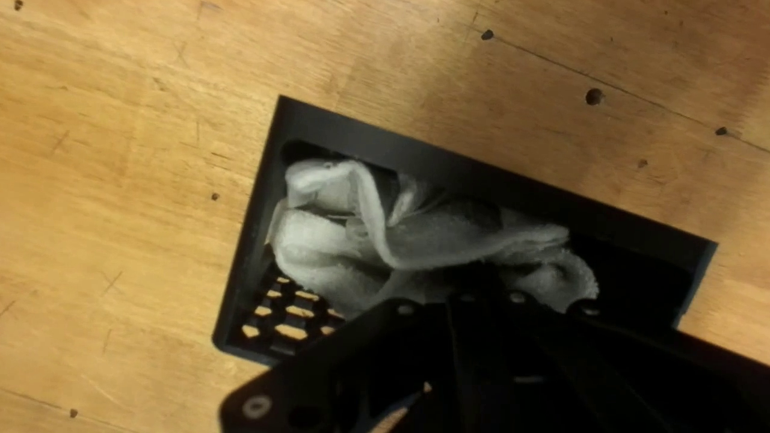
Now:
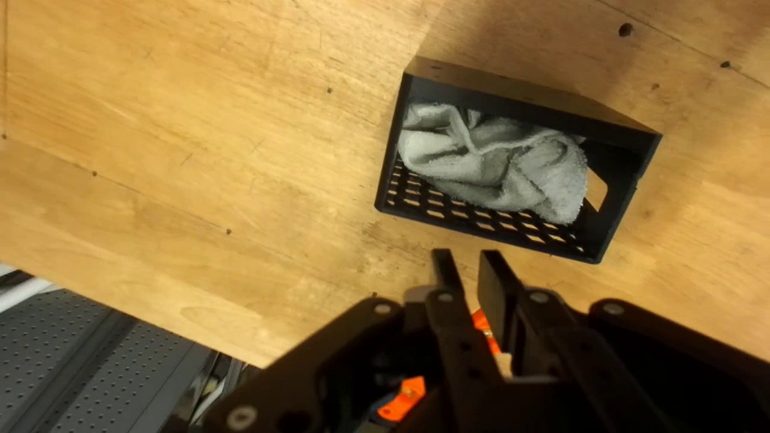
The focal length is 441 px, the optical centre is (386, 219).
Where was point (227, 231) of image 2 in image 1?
[70, 412]
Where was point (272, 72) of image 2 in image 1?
[131, 177]
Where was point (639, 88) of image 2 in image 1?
[623, 166]
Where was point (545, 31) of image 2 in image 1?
[494, 103]
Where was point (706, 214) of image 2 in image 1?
[737, 322]
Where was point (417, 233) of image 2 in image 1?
hidden
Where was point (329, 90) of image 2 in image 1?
[215, 196]
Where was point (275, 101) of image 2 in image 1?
[137, 217]
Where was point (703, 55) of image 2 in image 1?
[693, 122]
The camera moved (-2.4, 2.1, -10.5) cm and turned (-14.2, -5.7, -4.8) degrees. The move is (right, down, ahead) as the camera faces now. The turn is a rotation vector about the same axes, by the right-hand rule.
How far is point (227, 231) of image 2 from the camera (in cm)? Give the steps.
Same point in image 1: (70, 412)
Lens distortion: small
Without the rotation = (70, 412) rotated by (14.2, 5.7, 4.8) degrees = (140, 263)
Shift in x = 140 - 227 = -87 px
Pixels from centre = 140 - 386 = -246 px
Depth = (focal length * move right - pixels from centre * move ahead) / shift = (441 * (-2.4) - (-246) * (-10.5)) / (-87) = (-1058.4 - 2583) / (-87) = -3641.4 / (-87) = 41.9 cm
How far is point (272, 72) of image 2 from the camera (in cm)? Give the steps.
Same point in image 1: (131, 177)
Lens distortion: small
Without the rotation = (131, 177) rotated by (14.2, 5.7, 4.8) degrees = (182, 47)
Shift in x = 182 - 272 = -90 px
Pixels from centre = 182 - 386 = -204 px
Depth = (focal length * move right - pixels from centre * move ahead) / shift = (441 * (-2.4) - (-204) * (-10.5)) / (-90) = (-1058.4 - 2142) / (-90) = -3200.4 / (-90) = 35.6 cm
